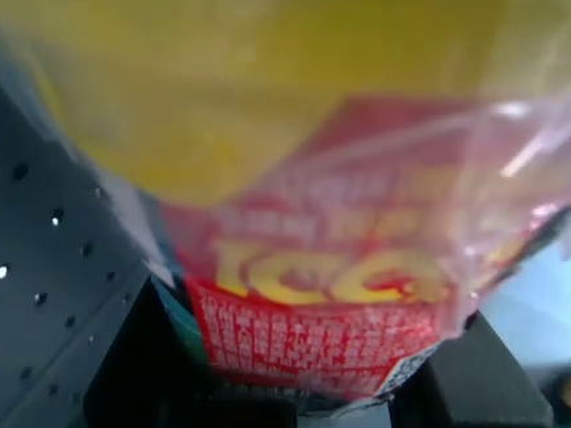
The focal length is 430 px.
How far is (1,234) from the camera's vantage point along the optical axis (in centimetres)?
12.3

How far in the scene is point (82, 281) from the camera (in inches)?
6.52

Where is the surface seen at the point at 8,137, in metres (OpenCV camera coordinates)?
(-0.075, -0.021, 0.111)

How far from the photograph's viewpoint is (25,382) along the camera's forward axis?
16.2 centimetres

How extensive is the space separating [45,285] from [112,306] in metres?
0.048

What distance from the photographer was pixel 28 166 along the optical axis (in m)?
0.120

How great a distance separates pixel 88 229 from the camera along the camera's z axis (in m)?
0.156

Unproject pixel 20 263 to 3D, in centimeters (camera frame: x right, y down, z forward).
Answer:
(-8.6, 1.6, 13.4)

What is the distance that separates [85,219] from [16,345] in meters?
0.052

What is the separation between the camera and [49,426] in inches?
7.50

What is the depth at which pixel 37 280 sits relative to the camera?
0.472 feet

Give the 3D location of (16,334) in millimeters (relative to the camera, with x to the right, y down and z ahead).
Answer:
(-96, 43, 146)

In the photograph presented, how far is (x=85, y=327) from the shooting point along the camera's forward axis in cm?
18.2

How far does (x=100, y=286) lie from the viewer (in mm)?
177
